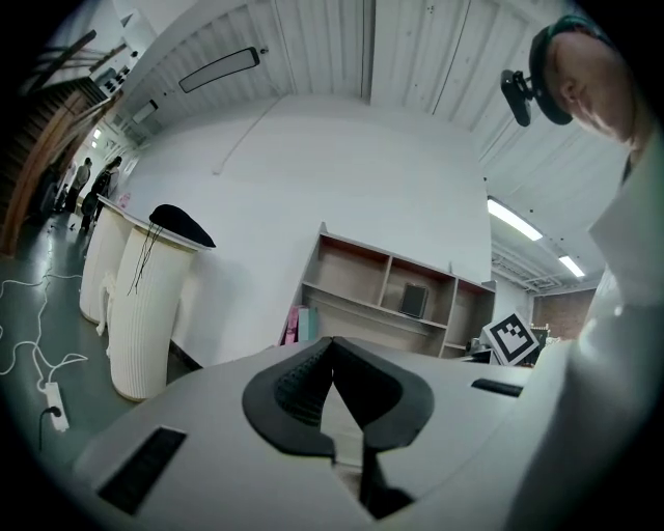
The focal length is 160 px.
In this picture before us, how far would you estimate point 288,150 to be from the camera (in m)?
0.948

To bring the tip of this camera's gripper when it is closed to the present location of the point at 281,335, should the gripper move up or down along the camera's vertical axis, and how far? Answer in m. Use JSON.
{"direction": "down", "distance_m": 0.228}

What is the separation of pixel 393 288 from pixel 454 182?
2.850 feet

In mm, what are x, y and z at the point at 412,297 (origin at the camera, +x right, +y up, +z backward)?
(312, -133, -549)

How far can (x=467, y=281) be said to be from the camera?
21.88 inches

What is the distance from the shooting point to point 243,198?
877mm

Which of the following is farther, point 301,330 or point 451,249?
point 451,249

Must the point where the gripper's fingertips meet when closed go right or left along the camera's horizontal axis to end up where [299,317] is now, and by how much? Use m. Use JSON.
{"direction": "left", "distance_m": 0.117}

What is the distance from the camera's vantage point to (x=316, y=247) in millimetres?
655

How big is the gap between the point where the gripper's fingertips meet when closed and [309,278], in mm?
575

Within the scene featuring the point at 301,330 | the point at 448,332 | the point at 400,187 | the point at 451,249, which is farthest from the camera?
the point at 400,187

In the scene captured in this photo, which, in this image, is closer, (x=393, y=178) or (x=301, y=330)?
(x=301, y=330)

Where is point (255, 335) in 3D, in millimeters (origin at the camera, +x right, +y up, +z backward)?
(-369, -365, -694)

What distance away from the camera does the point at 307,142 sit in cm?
95.7

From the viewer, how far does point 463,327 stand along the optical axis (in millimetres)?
622

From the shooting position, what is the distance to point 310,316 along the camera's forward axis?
563 millimetres

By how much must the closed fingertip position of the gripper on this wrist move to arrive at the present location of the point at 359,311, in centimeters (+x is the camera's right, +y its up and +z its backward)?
(12.2, -16.8, -56.4)

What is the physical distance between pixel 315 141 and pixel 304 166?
0.871 ft

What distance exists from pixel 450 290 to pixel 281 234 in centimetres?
84.9

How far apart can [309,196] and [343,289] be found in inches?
21.51

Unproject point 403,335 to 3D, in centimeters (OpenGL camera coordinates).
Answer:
(33.3, -33.6, -64.1)

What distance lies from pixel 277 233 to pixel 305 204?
0.222m

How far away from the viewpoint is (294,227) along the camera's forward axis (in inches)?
31.68

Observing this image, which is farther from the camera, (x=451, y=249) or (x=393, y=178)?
(x=393, y=178)

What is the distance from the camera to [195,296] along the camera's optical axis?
757mm

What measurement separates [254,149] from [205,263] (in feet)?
2.988

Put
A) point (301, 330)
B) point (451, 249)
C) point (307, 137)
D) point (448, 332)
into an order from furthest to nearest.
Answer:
1. point (307, 137)
2. point (451, 249)
3. point (448, 332)
4. point (301, 330)
